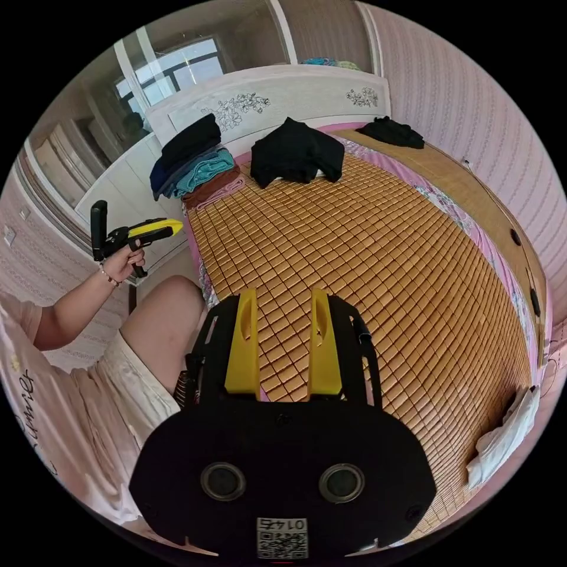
Input: Who's closer to the camera, the spot at pixel (232, 345) or the spot at pixel (318, 251)? Reply in plain English.
Output: That would be the spot at pixel (232, 345).
Input: Who's closer to the camera, the spot at pixel (212, 210) or the spot at pixel (164, 257)? Reply in plain English.
Output: That would be the spot at pixel (212, 210).
Input: Who's closer to the camera, the spot at pixel (413, 168) or the spot at pixel (233, 254)? Reply in plain English.
Output: That would be the spot at pixel (233, 254).
Input: Estimate the camera's range to the spot at pixel (142, 353). No need to be exact. Reply in plain English.
Output: Around 254 mm.
